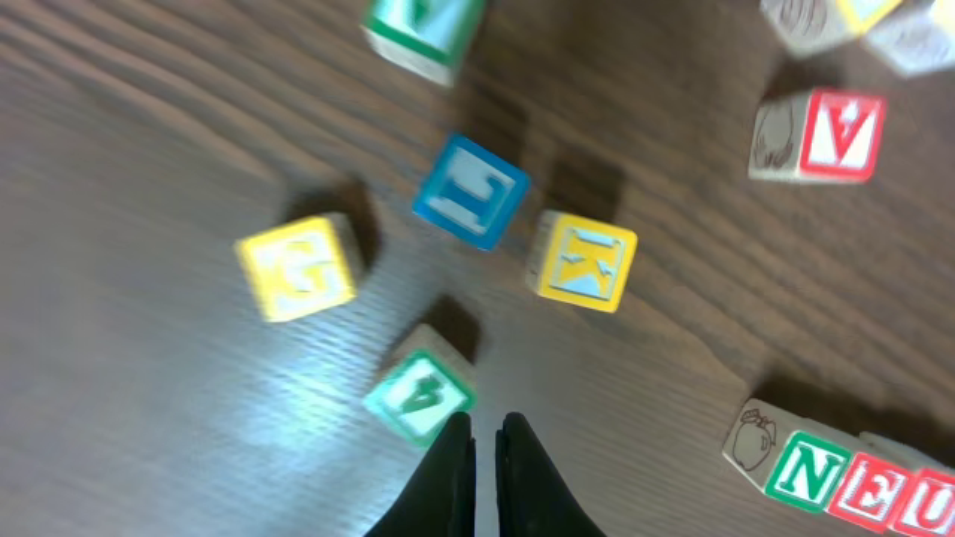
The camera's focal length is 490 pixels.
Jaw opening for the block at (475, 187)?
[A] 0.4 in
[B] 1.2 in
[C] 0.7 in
[B]

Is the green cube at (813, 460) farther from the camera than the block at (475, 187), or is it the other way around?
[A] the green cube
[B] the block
[A]

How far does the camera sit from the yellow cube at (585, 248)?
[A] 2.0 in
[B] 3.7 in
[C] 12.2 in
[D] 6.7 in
[D]

